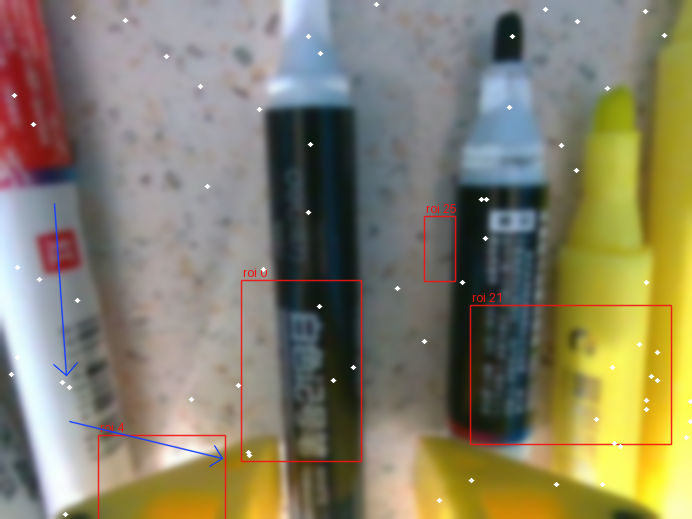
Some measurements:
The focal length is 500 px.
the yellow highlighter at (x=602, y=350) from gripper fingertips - 1.9 inches.
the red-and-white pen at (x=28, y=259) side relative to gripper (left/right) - Left.
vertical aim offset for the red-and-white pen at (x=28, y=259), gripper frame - 1.6 inches up.
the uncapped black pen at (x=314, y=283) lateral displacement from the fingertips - 0.2 inches left.
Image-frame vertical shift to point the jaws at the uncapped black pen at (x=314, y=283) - Up.
